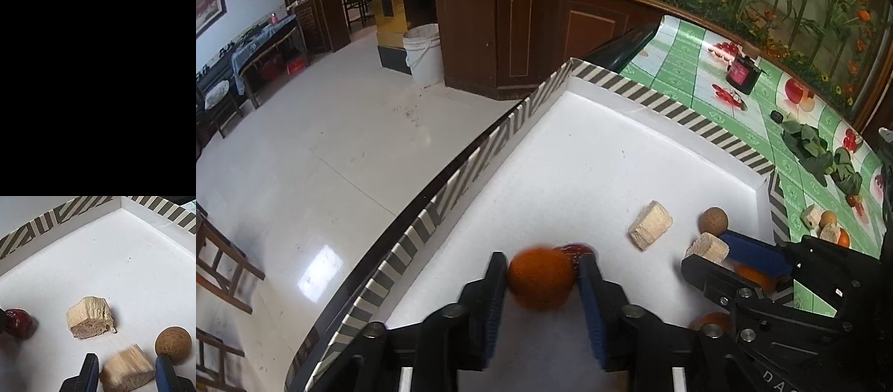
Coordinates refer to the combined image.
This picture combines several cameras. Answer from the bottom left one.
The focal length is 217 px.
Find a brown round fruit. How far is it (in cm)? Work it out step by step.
Position in the image: (172, 340)
Opposite edges: (158, 334), (190, 353)
Span in pixels = √((190 − 158)² + (353 − 334)²) = 37 px
True span ≈ 2.3 cm
Distance from the camera = focal length × true span / span in pixels = 217 × 2.3 / 37 = 13.5 cm
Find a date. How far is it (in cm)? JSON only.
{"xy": [20, 322], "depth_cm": 14.1}
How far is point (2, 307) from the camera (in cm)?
16.8
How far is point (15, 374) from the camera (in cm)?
13.5
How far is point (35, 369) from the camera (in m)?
0.137
